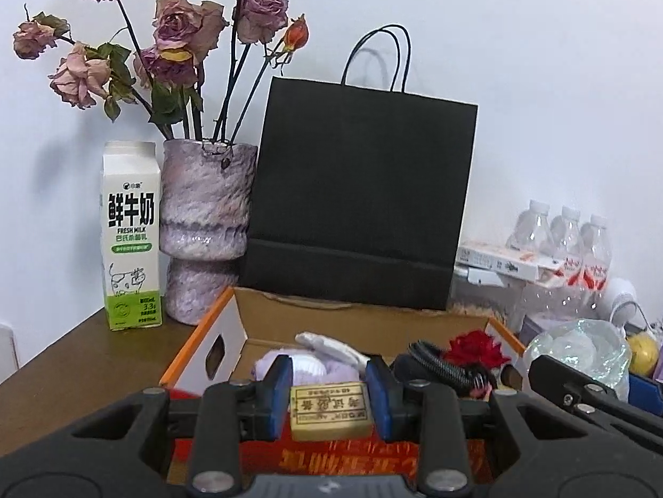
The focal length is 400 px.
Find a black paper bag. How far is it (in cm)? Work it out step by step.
Pixel: (360, 184)
Edges: (341, 300), (376, 90)
Apparent size = sqrt((376 - 341)**2 + (300 - 90)**2) = 213 px
True size ~ 25.8 cm
Depth = focal length * true size / apparent size = 400 * 25.8 / 213 = 48.5 cm
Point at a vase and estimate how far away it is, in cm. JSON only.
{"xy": [206, 180], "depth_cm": 44.6}
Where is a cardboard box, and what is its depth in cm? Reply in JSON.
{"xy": [245, 324], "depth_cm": 47.2}
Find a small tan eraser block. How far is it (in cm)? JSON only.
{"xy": [328, 411], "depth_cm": 13.1}
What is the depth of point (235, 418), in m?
0.083
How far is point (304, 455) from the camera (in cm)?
25.7
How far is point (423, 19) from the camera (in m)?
0.503
